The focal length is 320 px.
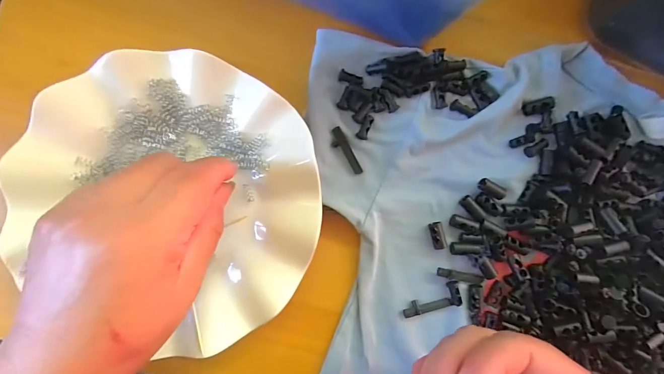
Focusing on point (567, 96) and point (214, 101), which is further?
point (567, 96)

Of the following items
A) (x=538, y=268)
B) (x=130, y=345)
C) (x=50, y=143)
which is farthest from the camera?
(x=538, y=268)

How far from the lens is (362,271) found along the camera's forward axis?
0.720 ft

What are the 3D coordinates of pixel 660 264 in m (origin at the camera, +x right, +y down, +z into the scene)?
(0.223, 0.053, 0.219)

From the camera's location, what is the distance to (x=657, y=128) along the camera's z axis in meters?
0.227

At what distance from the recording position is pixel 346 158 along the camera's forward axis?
221 millimetres

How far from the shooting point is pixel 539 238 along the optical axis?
219mm

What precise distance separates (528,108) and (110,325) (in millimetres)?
273

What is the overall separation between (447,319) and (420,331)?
0.020 m

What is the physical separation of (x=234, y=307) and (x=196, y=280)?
0.046 m

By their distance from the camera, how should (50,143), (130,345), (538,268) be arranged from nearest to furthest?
(130,345) < (50,143) < (538,268)

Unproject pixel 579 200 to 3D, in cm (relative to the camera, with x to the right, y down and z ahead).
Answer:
(16.8, 0.9, 22.0)

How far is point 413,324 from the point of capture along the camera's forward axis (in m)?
0.224

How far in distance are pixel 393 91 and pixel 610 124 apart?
151 mm

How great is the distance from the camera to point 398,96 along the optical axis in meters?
0.223

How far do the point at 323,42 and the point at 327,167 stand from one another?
0.274ft

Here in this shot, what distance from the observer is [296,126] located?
0.202 metres

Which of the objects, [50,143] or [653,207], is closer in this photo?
[50,143]

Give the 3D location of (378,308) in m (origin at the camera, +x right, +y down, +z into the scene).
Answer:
(0.032, 0.084, 0.223)

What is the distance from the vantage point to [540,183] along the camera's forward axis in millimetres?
223

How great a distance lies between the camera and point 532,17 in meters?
0.248

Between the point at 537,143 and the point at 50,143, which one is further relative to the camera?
the point at 537,143

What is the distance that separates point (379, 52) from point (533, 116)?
0.120 meters
